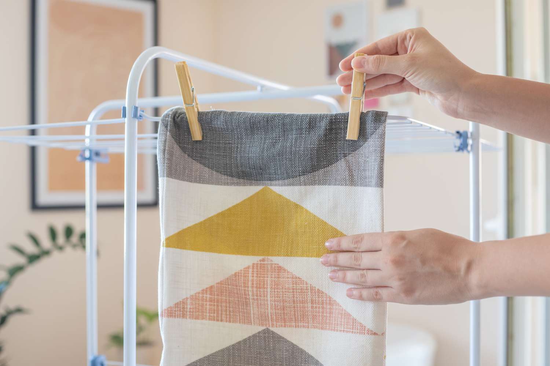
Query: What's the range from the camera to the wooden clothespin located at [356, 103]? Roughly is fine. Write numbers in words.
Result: seventy-six centimetres
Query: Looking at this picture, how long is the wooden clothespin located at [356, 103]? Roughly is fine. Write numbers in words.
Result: eight centimetres
